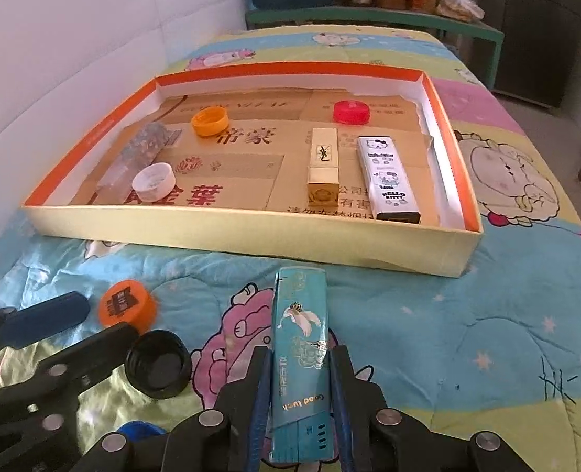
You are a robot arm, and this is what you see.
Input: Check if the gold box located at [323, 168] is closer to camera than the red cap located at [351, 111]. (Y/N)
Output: Y
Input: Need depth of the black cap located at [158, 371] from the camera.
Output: About 12.5cm
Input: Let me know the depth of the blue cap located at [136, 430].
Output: About 9.9cm
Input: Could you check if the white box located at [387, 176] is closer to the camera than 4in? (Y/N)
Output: N
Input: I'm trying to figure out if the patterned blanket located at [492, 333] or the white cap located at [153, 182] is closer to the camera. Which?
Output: The patterned blanket
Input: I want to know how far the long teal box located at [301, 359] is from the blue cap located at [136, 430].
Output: About 7.2cm
